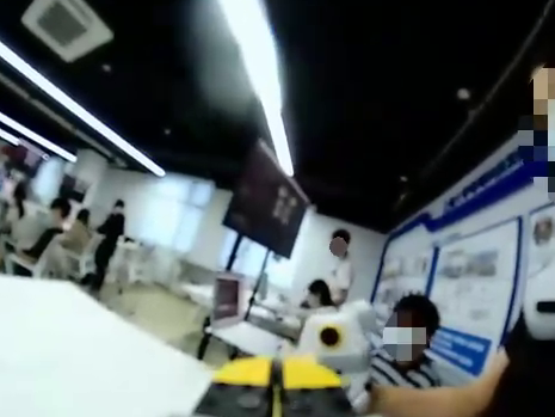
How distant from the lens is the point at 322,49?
1.792m

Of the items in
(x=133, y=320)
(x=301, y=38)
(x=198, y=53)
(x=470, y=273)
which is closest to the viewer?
(x=470, y=273)

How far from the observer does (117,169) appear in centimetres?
525.1

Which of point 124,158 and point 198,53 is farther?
point 124,158

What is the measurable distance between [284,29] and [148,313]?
3.578 meters

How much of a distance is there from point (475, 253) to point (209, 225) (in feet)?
14.116

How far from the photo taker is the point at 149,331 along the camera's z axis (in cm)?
229.9

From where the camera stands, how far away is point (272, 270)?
4337 mm

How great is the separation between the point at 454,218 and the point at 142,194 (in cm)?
558.9

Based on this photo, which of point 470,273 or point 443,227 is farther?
point 443,227

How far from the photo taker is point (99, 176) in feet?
16.077

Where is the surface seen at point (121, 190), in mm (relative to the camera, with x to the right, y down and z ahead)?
(-3646, -531, 5047)

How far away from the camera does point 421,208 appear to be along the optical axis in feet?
10.125

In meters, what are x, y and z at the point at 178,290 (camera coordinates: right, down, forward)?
(-1.871, 1.502, 4.251)

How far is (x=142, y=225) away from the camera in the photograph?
472.8 centimetres

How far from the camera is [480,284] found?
1.256 metres

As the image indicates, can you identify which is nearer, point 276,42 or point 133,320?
point 276,42

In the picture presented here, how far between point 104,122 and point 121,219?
6.419 feet

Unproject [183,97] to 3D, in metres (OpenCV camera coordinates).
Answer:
(-1.234, -1.511, 2.937)

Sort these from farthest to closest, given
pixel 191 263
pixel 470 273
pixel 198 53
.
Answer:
pixel 191 263 → pixel 198 53 → pixel 470 273

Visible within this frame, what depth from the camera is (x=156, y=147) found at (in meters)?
4.552

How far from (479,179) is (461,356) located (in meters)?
1.496

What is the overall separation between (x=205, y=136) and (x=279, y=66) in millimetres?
2071
